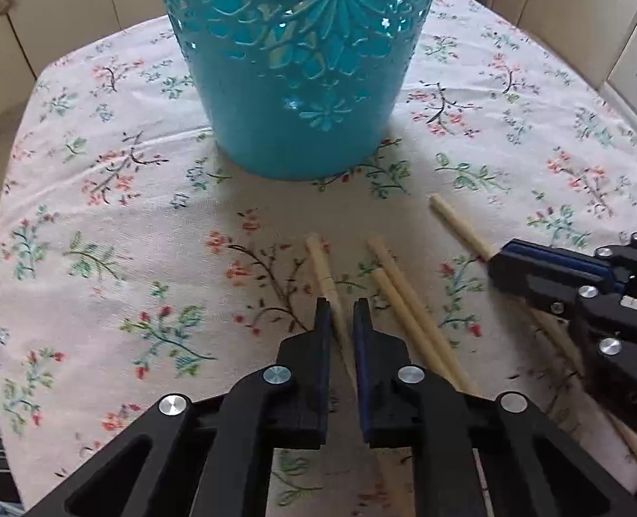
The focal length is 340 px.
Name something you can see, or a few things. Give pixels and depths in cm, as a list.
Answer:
- teal cut-out basket (306, 27): 8.5 cm
- floral tablecloth (81, 207): 15.1 cm

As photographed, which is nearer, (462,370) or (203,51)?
(203,51)

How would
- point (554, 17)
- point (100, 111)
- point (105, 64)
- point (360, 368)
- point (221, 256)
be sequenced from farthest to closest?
1. point (554, 17)
2. point (105, 64)
3. point (100, 111)
4. point (221, 256)
5. point (360, 368)

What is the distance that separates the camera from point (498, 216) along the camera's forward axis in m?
0.155

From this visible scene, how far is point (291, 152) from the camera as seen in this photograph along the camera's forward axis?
143 mm

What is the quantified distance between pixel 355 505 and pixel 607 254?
140mm

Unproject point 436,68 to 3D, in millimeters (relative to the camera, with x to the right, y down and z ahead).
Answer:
(88, -140, 210)

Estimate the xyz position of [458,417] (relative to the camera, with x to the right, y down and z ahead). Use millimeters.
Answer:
(30, 36, 64)

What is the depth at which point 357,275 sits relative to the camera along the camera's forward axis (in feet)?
0.463

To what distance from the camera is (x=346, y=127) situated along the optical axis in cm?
13.5

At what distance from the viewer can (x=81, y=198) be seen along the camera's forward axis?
0.505ft

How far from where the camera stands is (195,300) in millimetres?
134

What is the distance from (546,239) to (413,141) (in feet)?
0.303

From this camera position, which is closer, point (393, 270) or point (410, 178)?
point (393, 270)

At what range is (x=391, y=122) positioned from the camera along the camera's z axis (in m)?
0.183

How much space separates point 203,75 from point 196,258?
78 millimetres

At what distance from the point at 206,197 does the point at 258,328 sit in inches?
2.76

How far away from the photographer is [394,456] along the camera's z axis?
0.353 ft
